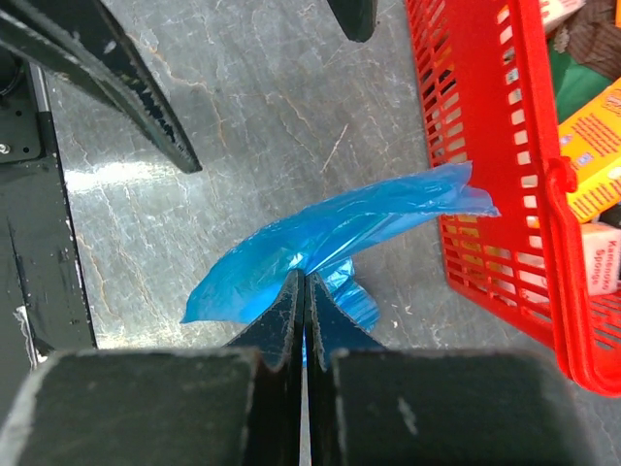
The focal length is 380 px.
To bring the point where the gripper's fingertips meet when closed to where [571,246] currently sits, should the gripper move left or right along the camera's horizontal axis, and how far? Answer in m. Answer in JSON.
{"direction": "right", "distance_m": 0.172}

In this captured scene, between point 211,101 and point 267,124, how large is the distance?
0.232ft

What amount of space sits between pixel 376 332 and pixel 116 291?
12.36 inches

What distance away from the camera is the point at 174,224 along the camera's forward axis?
1.451 ft

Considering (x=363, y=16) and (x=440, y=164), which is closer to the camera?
(x=363, y=16)

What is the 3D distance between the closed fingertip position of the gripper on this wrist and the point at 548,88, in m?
0.220

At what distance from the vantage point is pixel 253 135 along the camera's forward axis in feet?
1.489

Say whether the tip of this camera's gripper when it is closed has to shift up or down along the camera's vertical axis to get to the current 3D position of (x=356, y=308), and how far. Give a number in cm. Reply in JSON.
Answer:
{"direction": "down", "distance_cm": 6.5}

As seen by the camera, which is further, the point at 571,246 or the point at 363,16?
the point at 571,246

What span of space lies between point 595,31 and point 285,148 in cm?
33.2

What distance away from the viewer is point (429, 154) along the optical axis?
1.536 ft

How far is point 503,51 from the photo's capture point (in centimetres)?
29.2

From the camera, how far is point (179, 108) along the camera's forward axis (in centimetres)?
44.2

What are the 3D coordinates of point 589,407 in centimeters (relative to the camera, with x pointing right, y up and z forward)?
(38.7, -23.8, 51.9)

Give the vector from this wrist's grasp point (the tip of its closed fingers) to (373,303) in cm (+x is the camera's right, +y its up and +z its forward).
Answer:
(7.5, -6.1, 28.3)

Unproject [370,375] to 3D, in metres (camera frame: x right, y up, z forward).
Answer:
(0.005, -0.012, 0.032)

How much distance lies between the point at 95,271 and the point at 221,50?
0.296 m

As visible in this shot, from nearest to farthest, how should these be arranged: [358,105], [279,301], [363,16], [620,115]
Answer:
1. [279,301]
2. [363,16]
3. [620,115]
4. [358,105]

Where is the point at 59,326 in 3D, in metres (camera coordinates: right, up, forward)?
(-0.281, -0.104, 0.424)

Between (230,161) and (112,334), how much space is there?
242mm

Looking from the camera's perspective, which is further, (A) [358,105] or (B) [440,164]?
(A) [358,105]

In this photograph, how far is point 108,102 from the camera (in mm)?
124

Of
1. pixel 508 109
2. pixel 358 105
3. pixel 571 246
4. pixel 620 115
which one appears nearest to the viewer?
pixel 571 246

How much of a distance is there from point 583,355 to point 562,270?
0.188 feet

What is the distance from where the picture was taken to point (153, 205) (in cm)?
43.9

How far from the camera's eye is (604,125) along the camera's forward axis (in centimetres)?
35.0

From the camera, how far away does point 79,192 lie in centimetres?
42.8
